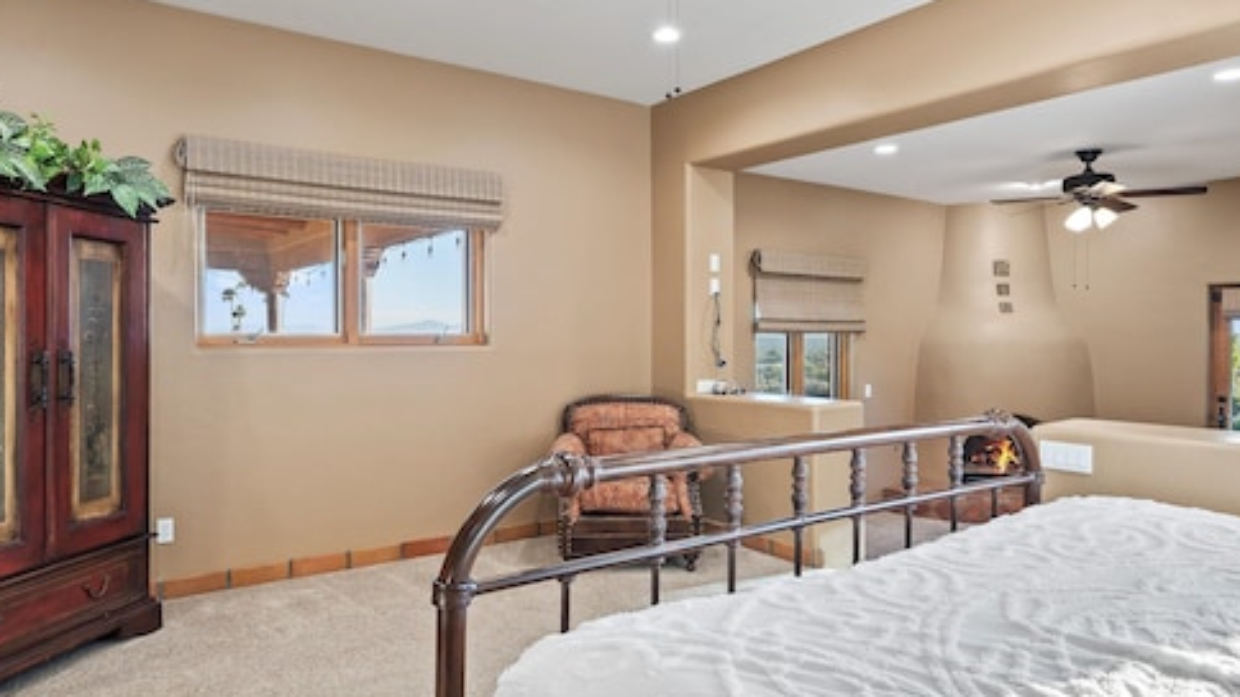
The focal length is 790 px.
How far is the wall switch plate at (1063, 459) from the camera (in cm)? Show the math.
Edges: (1039, 454), (1092, 460)
Real size ≈ 22.0 cm
Size in pixels = √((1092 - 1039)² + (460 - 454)²) = 53 px
Distance from the camera = focal length × real size / size in pixels = 790 × 22.0 / 53 = 327.9 cm
